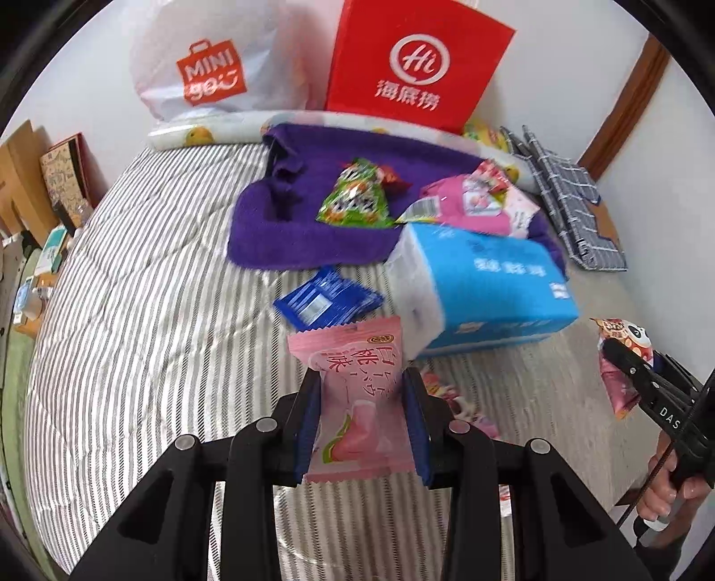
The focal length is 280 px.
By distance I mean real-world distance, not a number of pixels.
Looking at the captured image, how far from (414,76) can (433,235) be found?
0.301 metres

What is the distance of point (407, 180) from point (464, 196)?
0.464 feet

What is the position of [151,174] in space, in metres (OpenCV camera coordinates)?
(-0.268, -0.163, 0.243)

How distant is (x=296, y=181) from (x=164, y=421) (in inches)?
10.00

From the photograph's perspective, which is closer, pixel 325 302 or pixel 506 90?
pixel 325 302

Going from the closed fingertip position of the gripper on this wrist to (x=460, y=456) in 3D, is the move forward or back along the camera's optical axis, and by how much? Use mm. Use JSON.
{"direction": "back", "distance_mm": 67}

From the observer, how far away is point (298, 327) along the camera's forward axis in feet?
0.576

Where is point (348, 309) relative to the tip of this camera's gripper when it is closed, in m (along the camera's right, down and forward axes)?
(-0.010, -0.031, 0.057)

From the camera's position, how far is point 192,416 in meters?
0.136

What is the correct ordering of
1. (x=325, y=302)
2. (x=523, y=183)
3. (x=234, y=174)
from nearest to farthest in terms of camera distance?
(x=325, y=302) → (x=234, y=174) → (x=523, y=183)

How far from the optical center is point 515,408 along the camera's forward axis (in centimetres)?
18.8

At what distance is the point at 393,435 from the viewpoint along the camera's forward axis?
110 mm

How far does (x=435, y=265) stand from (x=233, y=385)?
0.486 ft

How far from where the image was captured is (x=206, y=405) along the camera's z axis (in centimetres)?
14.2

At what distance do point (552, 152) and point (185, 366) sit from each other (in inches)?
28.96

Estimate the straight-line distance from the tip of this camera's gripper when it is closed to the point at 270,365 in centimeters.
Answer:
7.1

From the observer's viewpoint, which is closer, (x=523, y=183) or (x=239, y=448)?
(x=239, y=448)

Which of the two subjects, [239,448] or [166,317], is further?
[166,317]

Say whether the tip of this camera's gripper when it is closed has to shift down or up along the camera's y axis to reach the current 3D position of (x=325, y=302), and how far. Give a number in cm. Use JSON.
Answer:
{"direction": "up", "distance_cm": 3.6}

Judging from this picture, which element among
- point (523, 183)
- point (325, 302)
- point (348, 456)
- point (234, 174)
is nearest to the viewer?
point (348, 456)

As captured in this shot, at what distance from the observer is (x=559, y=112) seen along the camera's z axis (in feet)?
1.309

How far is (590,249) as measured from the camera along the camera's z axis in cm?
32.7

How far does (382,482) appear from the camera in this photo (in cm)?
14.2

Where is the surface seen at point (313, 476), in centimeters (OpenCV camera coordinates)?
(-2.2, 7.5, 10.2)

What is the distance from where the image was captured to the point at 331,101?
0.325 m

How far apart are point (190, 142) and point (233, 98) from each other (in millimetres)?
83

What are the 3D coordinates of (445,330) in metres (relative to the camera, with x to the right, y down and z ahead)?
(0.046, 0.015, 0.150)
